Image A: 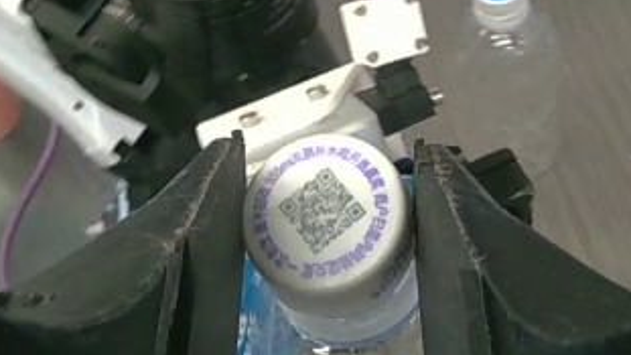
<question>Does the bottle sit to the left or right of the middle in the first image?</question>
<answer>right</answer>
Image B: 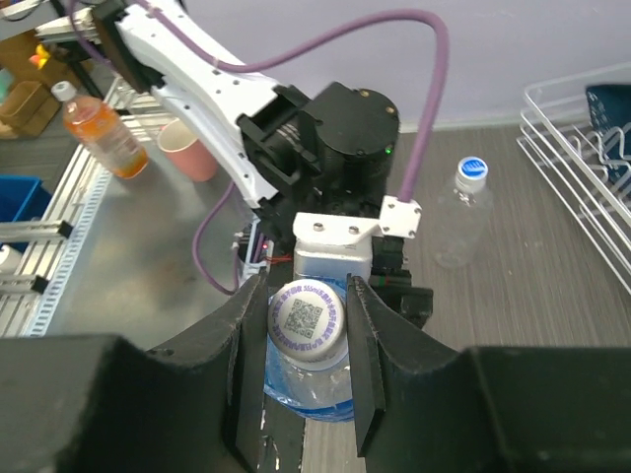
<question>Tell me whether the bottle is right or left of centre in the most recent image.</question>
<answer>left</answer>
